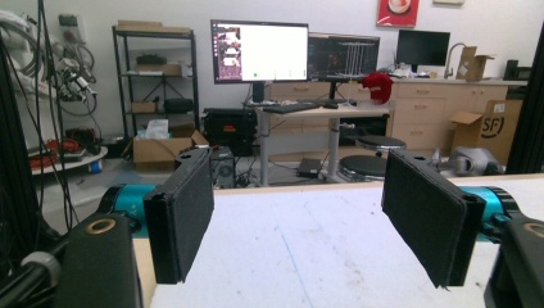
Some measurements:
(1) In the real world, how wide is the monitor?
Solution: 35 cm
(2) the cardboard box vs the monitor, which is further away
Solution: the cardboard box
(3) I'd like the real length of the monitor, please.
Solution: 61 cm
